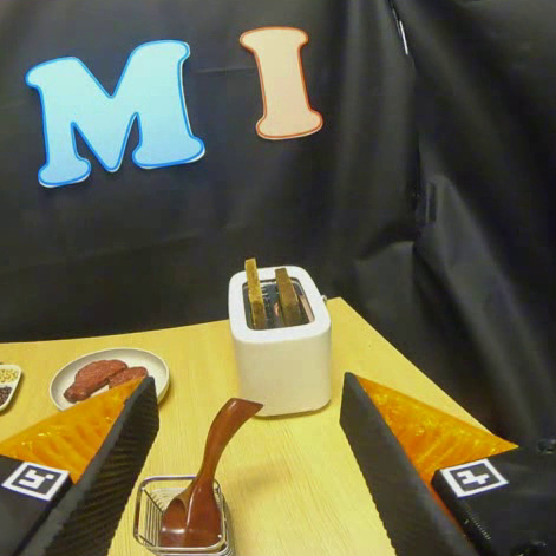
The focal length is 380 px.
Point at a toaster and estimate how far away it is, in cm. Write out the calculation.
Pixel: (279, 354)
Opposite edges: (232, 343), (331, 332)
Span in the image = sqrt((331 - 232)^2 + (343 - 332)^2) = 100 px
Actual span ≈ 11.5 cm
Distance = focal length * actual span / span in the image = 380 * 11.5 / 100 = 43.7 cm
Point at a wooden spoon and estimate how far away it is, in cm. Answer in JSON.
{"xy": [207, 478], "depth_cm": 24.1}
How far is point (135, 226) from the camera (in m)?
0.757
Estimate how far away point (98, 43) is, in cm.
66.8
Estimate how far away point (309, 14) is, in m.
0.801
